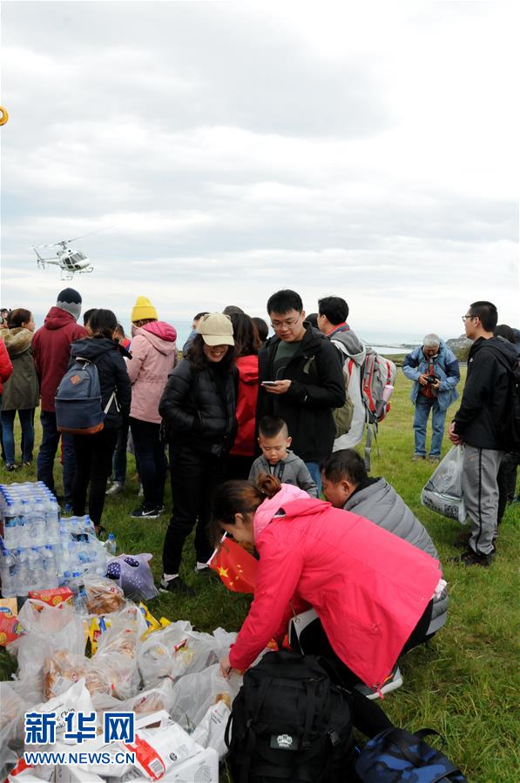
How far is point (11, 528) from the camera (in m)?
4.027
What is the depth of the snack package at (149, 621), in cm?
360.9
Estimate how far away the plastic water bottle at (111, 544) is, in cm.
479.7
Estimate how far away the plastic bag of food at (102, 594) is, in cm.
384.8
